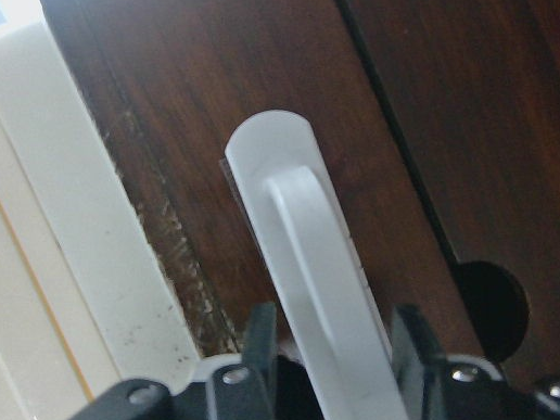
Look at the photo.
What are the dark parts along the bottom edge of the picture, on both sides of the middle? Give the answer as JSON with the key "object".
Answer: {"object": "gripper fingers"}
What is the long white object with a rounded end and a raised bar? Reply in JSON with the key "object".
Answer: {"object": "handle"}
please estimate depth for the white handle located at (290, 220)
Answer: ~5.8 inches.
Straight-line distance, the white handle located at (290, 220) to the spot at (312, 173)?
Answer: ~0.6 inches.
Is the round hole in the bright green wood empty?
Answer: The wood around the round hole is dark brown, not bright green, and nothing can be seen in the hole.
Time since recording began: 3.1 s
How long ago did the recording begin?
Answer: The recording began 3.1 s ago.
